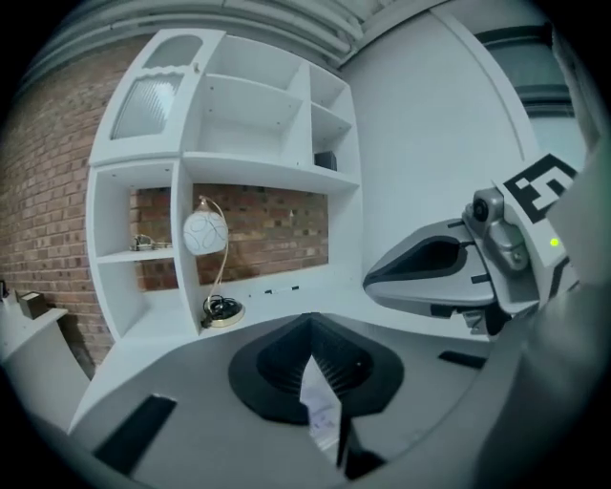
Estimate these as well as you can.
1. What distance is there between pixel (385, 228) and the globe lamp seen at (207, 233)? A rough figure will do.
93 centimetres
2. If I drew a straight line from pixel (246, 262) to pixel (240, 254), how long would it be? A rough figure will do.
5 centimetres
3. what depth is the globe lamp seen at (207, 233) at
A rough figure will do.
32 centimetres
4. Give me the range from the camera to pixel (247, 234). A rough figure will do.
66 centimetres
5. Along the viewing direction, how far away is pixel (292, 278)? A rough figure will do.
71 centimetres
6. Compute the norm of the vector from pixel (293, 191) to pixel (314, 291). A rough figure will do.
54 centimetres
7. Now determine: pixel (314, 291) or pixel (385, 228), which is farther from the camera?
Pixel (385, 228)
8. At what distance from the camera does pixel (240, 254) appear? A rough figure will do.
64 centimetres
